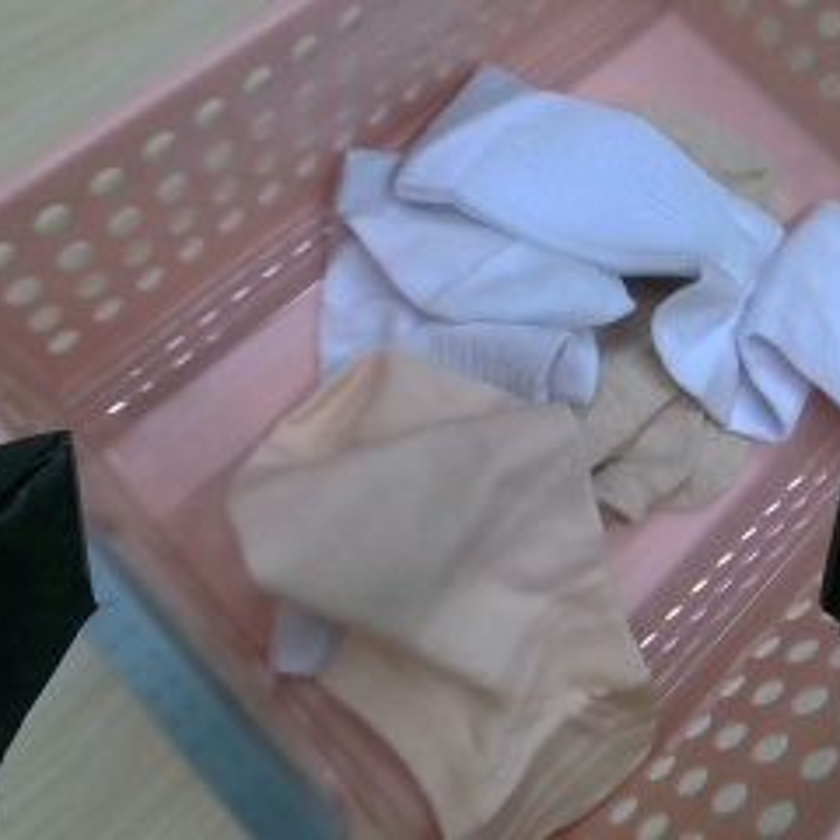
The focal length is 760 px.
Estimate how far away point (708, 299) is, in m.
0.222
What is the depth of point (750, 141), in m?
0.273
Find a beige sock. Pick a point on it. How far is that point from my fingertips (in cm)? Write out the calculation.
Where the fingertips would meet: pixel (449, 470), depth ≈ 11.4 cm
Beige sock: pixel (414, 502), depth ≈ 17.8 cm
Forward = object depth − fingertip depth = 17.8 − 11.4 = 6.4 cm
Right of the fingertips ≈ -0.3 cm
Down from the fingertips ≈ 1.2 cm
Total distance = √(forward² + right² + down²) = √(6.4² + (-0.3)² + 1.2²) = 6.5 cm
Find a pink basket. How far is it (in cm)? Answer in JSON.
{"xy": [99, 306], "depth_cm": 21.1}
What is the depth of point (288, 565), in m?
0.175
